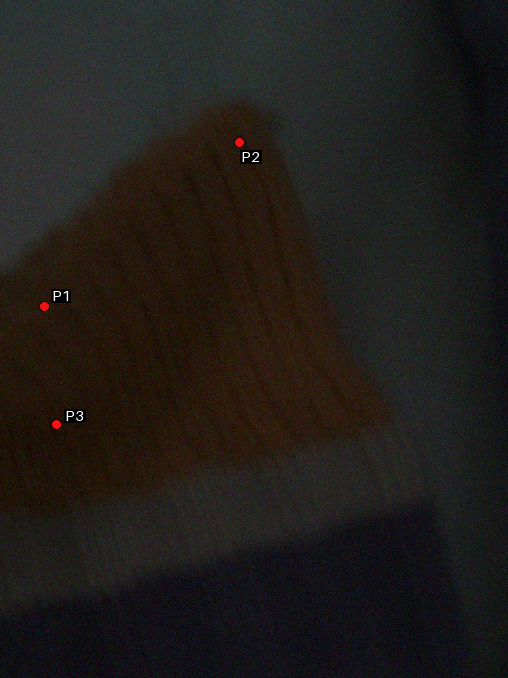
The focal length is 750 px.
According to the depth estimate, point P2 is 8.7 cm from the camera.
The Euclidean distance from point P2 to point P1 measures 2.9 cm.
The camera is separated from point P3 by 9.0 cm.
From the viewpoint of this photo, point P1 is 7.7 cm away.
